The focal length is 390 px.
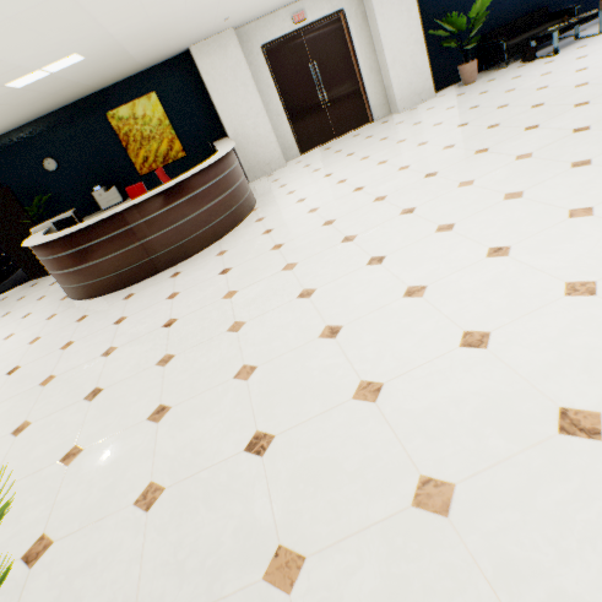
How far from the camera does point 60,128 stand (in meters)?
8.16

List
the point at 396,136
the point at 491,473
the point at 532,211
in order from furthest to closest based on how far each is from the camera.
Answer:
the point at 396,136 → the point at 532,211 → the point at 491,473

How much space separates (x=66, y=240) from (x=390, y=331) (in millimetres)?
5087

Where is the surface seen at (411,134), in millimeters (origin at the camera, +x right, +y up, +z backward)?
(2065, 3155, -7358)

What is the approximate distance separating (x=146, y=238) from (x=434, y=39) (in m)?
8.44

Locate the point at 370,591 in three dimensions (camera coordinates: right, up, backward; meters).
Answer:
(0.27, -1.16, -1.63)

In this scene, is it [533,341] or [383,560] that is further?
[533,341]

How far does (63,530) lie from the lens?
2459 millimetres

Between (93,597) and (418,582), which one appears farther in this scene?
(93,597)

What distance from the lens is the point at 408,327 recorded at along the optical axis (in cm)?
285

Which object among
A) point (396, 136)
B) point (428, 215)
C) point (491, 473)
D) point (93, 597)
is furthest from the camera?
point (396, 136)

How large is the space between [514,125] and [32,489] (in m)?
6.91

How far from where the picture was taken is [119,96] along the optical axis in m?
8.19

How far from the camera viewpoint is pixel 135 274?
5958 millimetres

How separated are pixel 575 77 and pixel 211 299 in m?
6.86

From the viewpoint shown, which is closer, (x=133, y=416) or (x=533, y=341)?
(x=533, y=341)

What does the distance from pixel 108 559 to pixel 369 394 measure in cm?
173

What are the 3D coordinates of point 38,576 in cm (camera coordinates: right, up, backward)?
(-150, -157, -224)

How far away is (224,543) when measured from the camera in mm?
2009

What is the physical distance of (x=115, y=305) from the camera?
18.2ft

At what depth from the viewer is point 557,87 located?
250 inches

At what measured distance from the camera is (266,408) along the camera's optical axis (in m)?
2.70

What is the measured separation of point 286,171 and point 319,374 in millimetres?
6971
